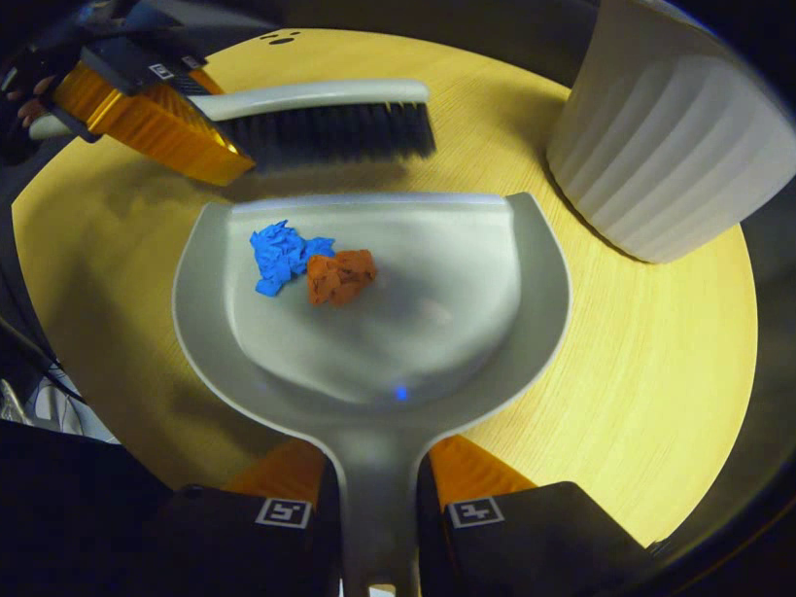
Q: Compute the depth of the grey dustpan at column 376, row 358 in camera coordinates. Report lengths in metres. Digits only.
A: 0.157
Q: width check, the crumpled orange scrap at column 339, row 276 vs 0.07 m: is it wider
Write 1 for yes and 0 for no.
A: 0
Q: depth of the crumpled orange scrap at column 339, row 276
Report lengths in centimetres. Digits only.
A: 17.0
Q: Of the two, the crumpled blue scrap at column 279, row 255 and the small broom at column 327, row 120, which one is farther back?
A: crumpled blue scrap
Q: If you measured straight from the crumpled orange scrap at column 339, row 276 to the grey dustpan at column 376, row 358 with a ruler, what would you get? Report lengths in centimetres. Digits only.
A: 5.4
